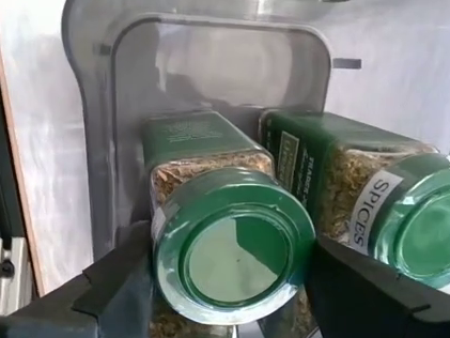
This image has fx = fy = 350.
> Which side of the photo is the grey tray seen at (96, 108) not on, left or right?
right
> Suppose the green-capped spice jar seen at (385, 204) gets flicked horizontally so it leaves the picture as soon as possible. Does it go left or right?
right
